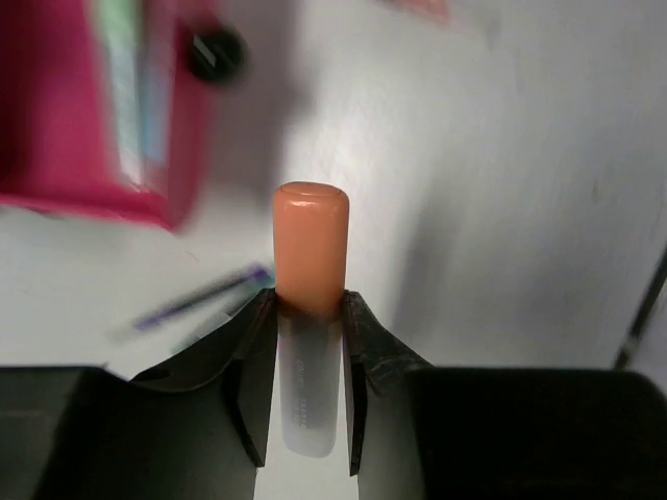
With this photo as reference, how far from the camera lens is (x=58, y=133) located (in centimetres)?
22.9

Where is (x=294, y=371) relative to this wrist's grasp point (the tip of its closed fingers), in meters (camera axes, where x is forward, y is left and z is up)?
(0.001, 0.006, -0.026)

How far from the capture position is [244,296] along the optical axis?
0.293 meters

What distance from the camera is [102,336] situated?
331mm

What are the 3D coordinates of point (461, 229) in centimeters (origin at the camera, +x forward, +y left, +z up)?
(25.1, -8.3, 1.5)

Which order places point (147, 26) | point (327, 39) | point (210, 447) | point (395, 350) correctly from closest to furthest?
point (210, 447), point (395, 350), point (147, 26), point (327, 39)

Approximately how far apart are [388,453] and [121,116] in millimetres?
220

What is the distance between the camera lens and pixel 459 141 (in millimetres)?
245

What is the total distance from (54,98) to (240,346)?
0.716ft

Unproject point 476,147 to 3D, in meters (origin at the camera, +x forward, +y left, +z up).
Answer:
(0.243, -0.090, 0.064)

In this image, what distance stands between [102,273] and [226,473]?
0.976 feet

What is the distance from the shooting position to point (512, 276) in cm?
24.6

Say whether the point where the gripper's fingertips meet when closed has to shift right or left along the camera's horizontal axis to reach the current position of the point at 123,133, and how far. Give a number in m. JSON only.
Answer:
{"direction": "left", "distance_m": 0.102}

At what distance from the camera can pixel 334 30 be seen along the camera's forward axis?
0.256 m

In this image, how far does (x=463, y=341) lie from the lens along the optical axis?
0.258 metres

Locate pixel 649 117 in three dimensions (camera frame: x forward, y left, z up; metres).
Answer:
(0.219, -0.175, 0.074)

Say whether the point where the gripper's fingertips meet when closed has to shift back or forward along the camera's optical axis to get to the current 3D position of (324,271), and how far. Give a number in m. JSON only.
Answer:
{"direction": "back", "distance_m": 0.019}

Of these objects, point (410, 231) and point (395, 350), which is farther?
point (410, 231)

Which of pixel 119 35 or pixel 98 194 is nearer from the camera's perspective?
pixel 119 35

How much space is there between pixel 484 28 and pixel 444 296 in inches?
6.29

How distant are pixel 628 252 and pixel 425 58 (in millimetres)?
162

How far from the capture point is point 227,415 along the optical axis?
0.072 m

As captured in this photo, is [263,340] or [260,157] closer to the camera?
[263,340]

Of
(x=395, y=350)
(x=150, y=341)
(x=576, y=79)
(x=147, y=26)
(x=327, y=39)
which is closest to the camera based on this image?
(x=395, y=350)

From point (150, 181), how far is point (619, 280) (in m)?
0.268

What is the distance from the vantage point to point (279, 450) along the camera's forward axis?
0.988ft

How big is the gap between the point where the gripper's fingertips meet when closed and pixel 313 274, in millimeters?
22
